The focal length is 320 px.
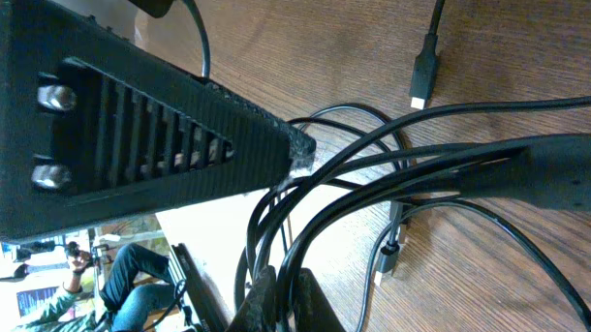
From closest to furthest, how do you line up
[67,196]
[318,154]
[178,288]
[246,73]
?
[67,196]
[318,154]
[246,73]
[178,288]

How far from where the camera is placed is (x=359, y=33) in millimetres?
222

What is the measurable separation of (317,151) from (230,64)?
0.195 meters

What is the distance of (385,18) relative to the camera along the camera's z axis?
0.205 meters

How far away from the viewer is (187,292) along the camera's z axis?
49.4cm

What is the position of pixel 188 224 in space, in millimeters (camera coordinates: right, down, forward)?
(-190, 103, 556)

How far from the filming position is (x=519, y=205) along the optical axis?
0.150 meters

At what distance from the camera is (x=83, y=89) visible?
3.32 inches

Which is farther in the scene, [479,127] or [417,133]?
[417,133]

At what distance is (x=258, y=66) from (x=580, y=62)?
0.266 meters

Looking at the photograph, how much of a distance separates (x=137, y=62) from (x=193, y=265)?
1.724 feet

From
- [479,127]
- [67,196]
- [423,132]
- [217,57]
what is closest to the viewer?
[67,196]

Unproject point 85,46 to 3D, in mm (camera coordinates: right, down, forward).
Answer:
(-53, -30, 79)

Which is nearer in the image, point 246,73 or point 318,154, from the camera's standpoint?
point 318,154

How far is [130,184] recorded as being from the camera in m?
0.086

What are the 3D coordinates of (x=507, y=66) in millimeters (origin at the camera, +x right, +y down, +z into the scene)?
(102, -48, 151)

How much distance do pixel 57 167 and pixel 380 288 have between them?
0.666 feet

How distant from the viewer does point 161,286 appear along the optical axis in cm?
160.2

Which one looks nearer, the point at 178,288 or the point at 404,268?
the point at 404,268

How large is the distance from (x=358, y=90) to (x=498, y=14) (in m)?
0.093

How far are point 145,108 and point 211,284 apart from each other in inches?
17.73

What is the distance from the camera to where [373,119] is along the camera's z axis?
0.711ft

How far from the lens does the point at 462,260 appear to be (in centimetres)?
17.3
